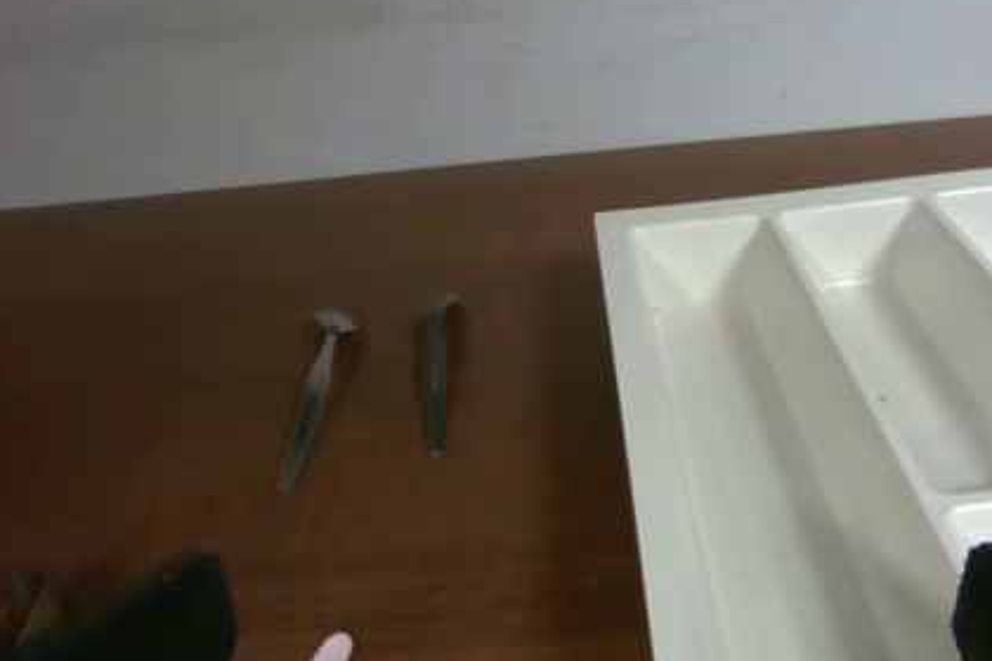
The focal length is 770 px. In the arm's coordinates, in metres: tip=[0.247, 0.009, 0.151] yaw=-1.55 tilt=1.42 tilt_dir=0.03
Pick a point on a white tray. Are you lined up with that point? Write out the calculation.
White tray: at (915, 390)
Going straight down, the gripper lands: below the picture
Offset right in the picture ≈ 0.134 m
Offset up in the picture ≈ 0.217 m
Picture right, in the arm's axes = (cos(yaw), sin(yaw)) = (cos(-1.55), sin(-1.55)) = (0.021, -1.000)
Picture up, in the arm's axes = (-sin(yaw), cos(yaw)) = (1.000, 0.021)
Move = offset right × picture right + offset up × picture up = 0.134 × (0.021, -1.000) + 0.217 × (1.000, 0.021) = (0.220, -0.129) m
Target = tip + move = (0.247, 0.009) + (0.220, -0.129) = (0.467, -0.120) m
Length of the move = √(0.220² + (-0.129)²) = 0.255 m
Lined up (within 0.02 m)? 0.255 ≥ 0.02, so no
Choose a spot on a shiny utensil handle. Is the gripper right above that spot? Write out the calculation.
Shiny utensil handle: at (317, 385)
Going straight down, the gripper lands: below the picture
Offset right in the picture ≈ -0.161 m
Offset up in the picture ≈ 0.246 m
Picture right, in the arm's axes = (cos(yaw), sin(yaw)) = (cos(-1.55), sin(-1.55)) = (0.021, -1.000)
Picture up, in the arm's axes = (-sin(yaw), cos(yaw)) = (1.000, 0.021)
Move = offset right × picture right + offset up × picture up = -0.161 × (0.021, -1.000) + 0.246 × (1.000, 0.021) = (0.243, 0.166) m
Target = tip + move = (0.247, 0.009) + (0.243, 0.166) = (0.490, 0.175) m
Length of the move = √(0.243² + 0.166²) = 0.294 m
Lined up (within 0.02 m)? 0.294 ≥ 0.02, so no
